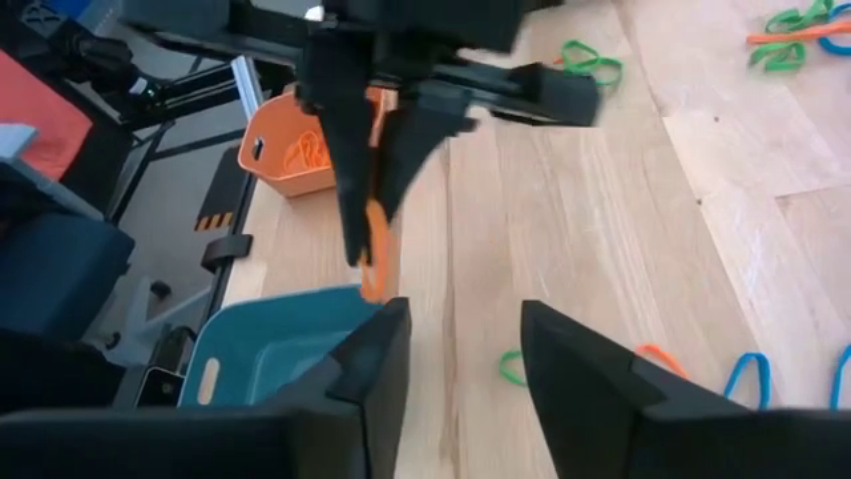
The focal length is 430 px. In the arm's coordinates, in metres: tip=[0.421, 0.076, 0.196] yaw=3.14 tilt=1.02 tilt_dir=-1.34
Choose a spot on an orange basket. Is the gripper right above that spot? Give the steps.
Orange basket: pixel (285, 157)
Going straight down, the gripper lands at: (556, 451)
Gap right in the image ≈ -0.241 m
Gap up in the image ≈ 0.309 m
Image right, in the arm's axes = (cos(yaw), sin(yaw)) = (cos(3.14), sin(3.14)) = (-1.000, 0.002)
Image up, in the arm's axes = (-sin(yaw), cos(yaw)) = (-0.002, -1.000)
Move = gap right × image right + gap up × image up = -0.241 × (-1.000, 0.002) + 0.309 × (-0.002, -1.000) = (0.240, -0.309) m
Target = tip + move = (0.421, 0.076) + (0.240, -0.309) = (0.661, -0.233) m
Length of the move = √(0.240² + (-0.309)²) = 0.391 m
Lined up (within 0.02 m)? 0.391 ≥ 0.02, so no
